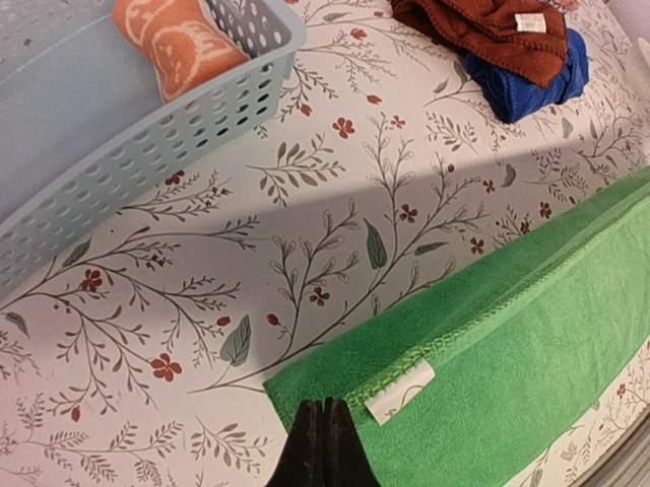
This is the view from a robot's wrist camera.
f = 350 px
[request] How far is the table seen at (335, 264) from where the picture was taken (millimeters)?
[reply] It's 225 millimeters away.
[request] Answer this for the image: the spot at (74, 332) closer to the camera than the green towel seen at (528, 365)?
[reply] yes
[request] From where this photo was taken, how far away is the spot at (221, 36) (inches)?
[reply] 7.5 inches.
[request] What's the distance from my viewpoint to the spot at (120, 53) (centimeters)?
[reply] It's about 22.5 centimeters away.
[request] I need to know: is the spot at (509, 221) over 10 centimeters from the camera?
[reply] yes
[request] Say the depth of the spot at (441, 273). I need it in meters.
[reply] Looks like 0.238 meters.
